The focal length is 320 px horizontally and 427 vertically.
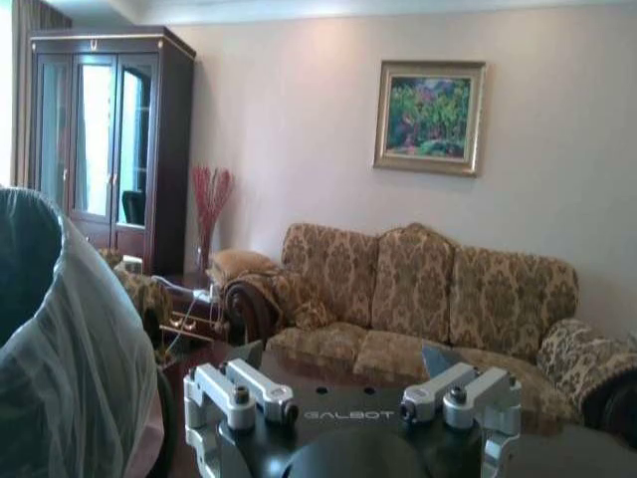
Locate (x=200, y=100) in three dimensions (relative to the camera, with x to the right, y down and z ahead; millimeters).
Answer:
(-1176, -1046, 3141)

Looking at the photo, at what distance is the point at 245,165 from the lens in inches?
118.88

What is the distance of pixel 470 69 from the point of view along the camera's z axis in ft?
8.101

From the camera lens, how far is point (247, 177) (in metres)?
3.014

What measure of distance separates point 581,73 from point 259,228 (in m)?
2.652

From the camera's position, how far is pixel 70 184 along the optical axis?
306.9 cm

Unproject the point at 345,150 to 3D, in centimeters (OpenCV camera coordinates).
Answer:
(20.6, -59.3, 276.5)

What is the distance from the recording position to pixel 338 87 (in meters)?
2.773

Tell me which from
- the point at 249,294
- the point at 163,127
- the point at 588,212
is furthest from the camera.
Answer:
the point at 163,127

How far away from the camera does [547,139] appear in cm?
236.3

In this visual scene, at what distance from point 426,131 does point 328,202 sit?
0.900 metres

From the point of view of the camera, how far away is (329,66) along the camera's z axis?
2789mm

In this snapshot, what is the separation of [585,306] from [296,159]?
2.368 m

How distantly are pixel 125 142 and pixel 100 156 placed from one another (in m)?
0.318

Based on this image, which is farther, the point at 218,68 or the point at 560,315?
the point at 218,68

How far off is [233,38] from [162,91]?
2.482 feet

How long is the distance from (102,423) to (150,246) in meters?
2.894

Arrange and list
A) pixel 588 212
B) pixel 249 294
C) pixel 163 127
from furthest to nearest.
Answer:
pixel 163 127 → pixel 588 212 → pixel 249 294

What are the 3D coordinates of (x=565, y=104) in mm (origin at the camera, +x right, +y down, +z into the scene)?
(1767, -757, 2330)

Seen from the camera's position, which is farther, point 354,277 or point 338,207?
point 338,207

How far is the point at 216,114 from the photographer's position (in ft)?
10.158

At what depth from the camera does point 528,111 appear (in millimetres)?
2397

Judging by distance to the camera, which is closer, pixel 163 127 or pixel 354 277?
pixel 354 277
